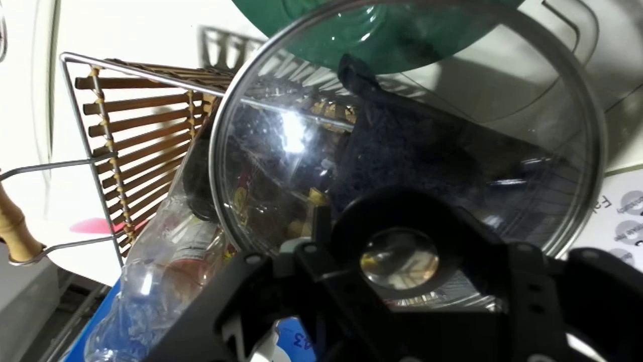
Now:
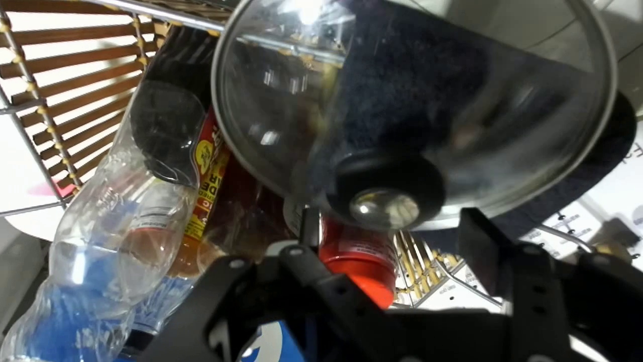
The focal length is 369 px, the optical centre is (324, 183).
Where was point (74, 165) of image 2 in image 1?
[128, 205]
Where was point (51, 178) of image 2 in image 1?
[109, 215]
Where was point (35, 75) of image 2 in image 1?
[113, 134]
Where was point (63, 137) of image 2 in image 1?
[124, 182]
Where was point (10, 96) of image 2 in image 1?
[93, 150]
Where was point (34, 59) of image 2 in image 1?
[114, 122]
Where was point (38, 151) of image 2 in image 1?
[104, 193]
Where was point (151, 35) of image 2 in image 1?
[200, 101]
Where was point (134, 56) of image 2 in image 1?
[185, 118]
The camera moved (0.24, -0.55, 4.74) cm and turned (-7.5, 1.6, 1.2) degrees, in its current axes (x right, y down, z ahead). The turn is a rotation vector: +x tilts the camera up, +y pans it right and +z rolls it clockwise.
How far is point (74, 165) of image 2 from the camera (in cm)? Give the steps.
Match in image 1: (128, 205)
Lens distortion: small
Without the rotation = (128, 205) rotated by (7.5, -1.6, -1.2) degrees = (115, 161)
Shift in x = 115 − 74 = 41 px
Pixels from centre = 115 − 324 = -209 px
Depth = (focal length × move right − pixels from centre × move ahead) ÷ shift = (369 × 0.24 − (-209) × 4.74) ÷ 41 = (88.56 − (-990.66)) ÷ 41 = 1079.22 ÷ 41 = 26.3 cm
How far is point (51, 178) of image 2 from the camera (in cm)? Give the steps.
Match in image 1: (109, 215)
Lens distortion: small
Without the rotation = (109, 215) rotated by (7.5, -1.6, -1.2) degrees = (96, 171)
Shift in x = 96 − 51 = 45 px
Pixels from centre = 96 − 324 = -228 px
Depth = (focal length × move right − pixels from centre × move ahead) ÷ shift = (369 × 0.24 − (-228) × 4.74) ÷ 45 = (88.56 − (-1080.72)) ÷ 45 = 1169.28 ÷ 45 = 26.0 cm
